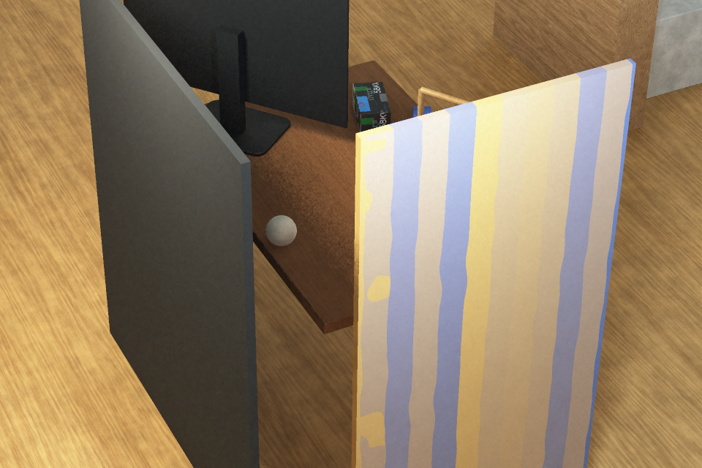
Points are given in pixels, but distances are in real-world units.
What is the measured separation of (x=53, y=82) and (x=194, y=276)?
6.440 ft

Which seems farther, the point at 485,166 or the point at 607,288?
the point at 607,288

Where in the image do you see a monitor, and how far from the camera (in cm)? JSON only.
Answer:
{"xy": [257, 59], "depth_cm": 412.1}

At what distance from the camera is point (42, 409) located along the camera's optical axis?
4400mm

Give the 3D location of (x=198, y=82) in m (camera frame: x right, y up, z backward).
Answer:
(-0.359, 0.355, -4.237)

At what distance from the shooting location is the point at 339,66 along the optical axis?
4029 mm

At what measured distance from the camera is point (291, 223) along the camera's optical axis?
3.876m

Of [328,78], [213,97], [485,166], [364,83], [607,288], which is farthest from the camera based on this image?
[213,97]

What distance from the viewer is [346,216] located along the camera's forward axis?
13.114ft

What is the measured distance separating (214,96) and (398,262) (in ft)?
7.244

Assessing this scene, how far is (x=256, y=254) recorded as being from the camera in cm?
490.8

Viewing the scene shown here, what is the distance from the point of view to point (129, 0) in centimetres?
418.9

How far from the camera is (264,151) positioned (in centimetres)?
418.2

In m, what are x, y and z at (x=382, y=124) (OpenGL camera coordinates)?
(0.073, 0.257, -4.239)

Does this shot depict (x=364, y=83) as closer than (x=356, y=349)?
No

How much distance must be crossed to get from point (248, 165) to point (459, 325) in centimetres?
58.3

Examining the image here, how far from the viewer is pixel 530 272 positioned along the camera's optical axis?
143.41 inches

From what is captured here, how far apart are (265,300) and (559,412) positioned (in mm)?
1081
